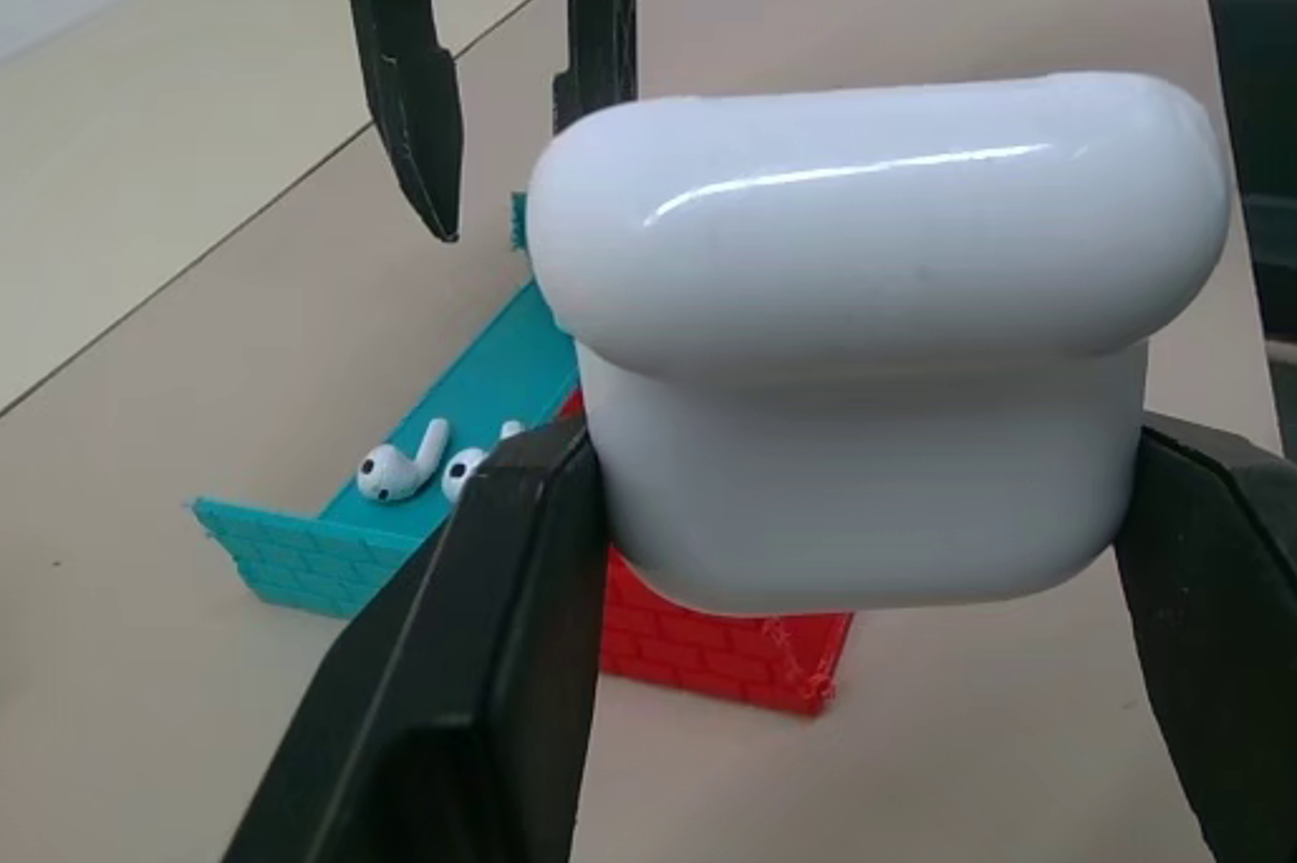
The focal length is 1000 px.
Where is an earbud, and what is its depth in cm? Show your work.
Pixel: (392, 475)
Edges: (359, 489), (444, 446)
Size in pixels = √((444 − 359)² + (489 − 446)²) = 95 px
True size ≈ 2.4 cm
Distance from the camera = focal length × true size ÷ size in pixels = 1000 × 2.4 ÷ 95 = 25.3 cm
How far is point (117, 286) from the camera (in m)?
0.38
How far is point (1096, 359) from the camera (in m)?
0.08
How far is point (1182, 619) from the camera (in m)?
0.08
